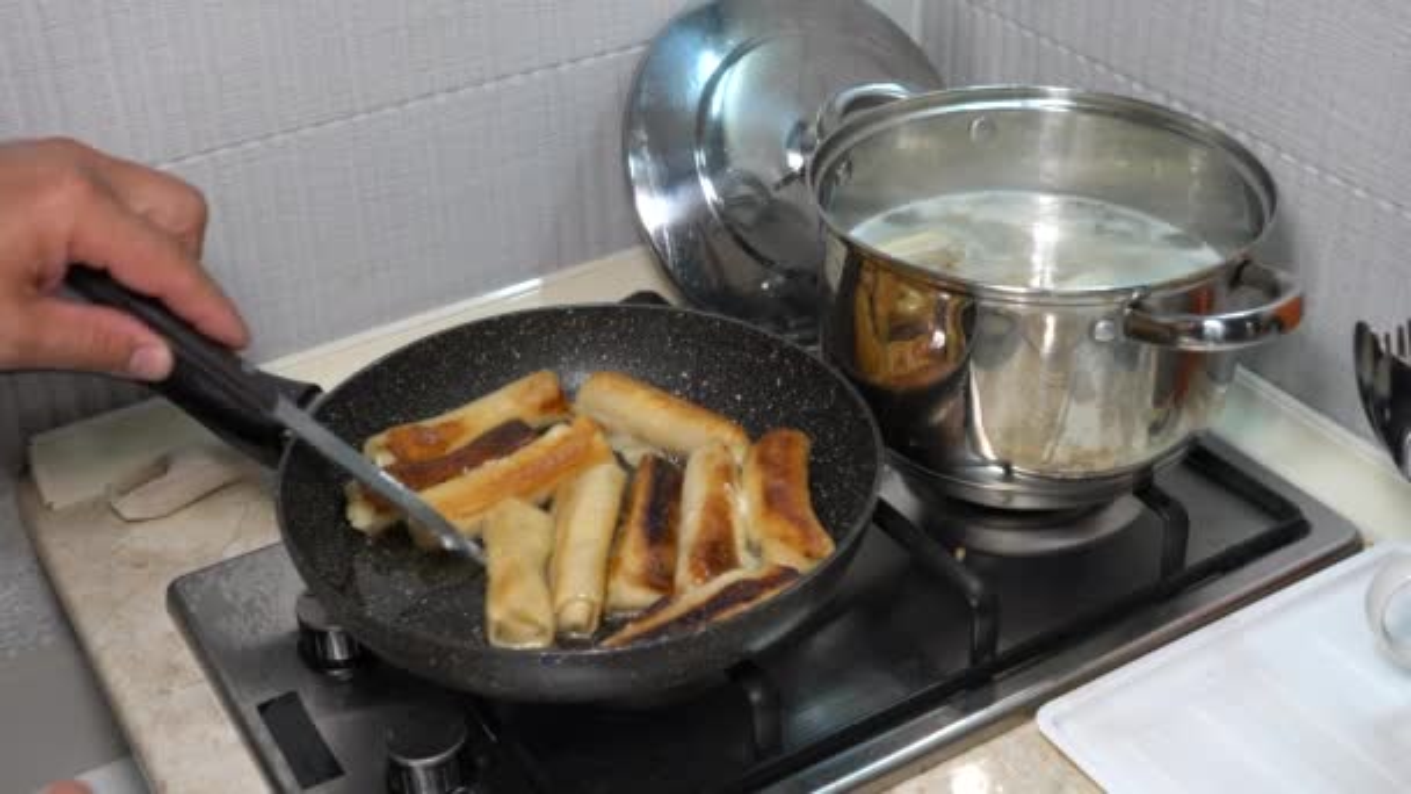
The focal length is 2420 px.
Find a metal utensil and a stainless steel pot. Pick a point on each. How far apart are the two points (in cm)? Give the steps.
Metal utensil: at (265, 400), depth ≈ 110.7 cm
Stainless steel pot: at (1045, 319), depth ≈ 108.3 cm
Gap across the image ≈ 35.5 cm
Depth gap = 110.7 - 108.3 = 2.4 cm
Straight-line distance = √(gap across the image² + depth gap²) = √(35.5² + 2.4²) = 35.6 cm
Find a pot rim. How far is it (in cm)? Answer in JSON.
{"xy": [1038, 103], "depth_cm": 123.8}
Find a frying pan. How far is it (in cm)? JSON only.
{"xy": [472, 365], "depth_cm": 125.6}
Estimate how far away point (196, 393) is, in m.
1.142
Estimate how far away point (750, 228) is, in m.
1.356
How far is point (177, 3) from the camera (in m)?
1.218
